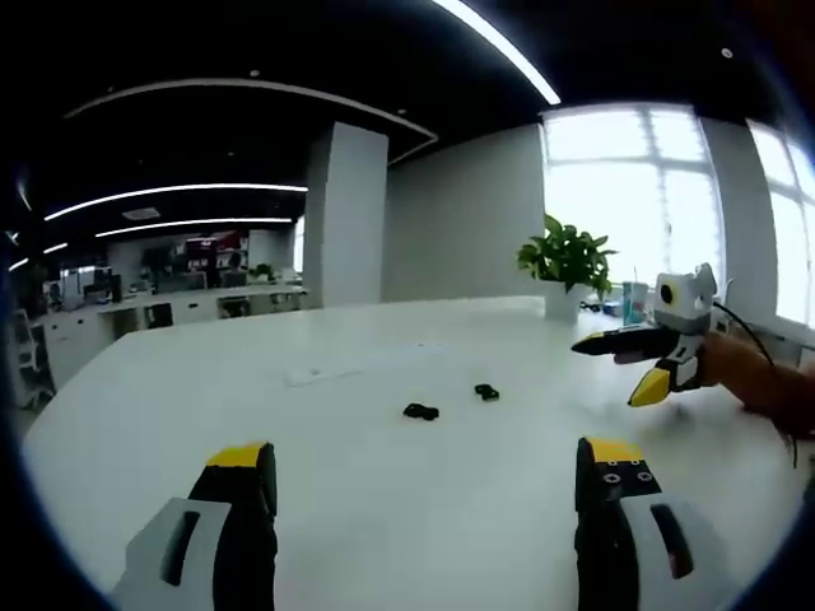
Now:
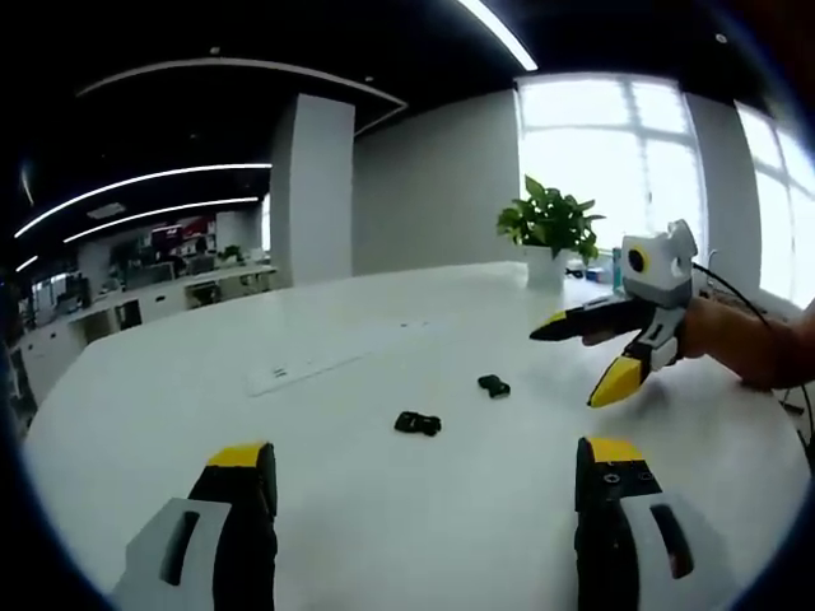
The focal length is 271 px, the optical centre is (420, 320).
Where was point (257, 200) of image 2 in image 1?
[291, 222]
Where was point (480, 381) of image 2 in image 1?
[477, 388]
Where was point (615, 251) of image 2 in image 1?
[626, 285]
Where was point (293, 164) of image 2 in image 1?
[328, 190]
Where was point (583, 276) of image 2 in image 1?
[600, 310]
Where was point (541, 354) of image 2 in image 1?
[535, 373]
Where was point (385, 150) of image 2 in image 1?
[416, 181]
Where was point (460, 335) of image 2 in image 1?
[468, 355]
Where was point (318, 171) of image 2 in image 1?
[352, 198]
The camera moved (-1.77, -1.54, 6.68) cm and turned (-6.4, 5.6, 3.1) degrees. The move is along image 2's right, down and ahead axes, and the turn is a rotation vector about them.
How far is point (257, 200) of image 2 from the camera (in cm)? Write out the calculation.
Same point in image 1: (291, 222)
Lens distortion: too large to triangulate
Depth ≈ 446.4 cm
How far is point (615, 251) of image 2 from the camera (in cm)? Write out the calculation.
Same point in image 1: (626, 285)
Lens distortion: too large to triangulate
Depth ≈ 63.8 cm
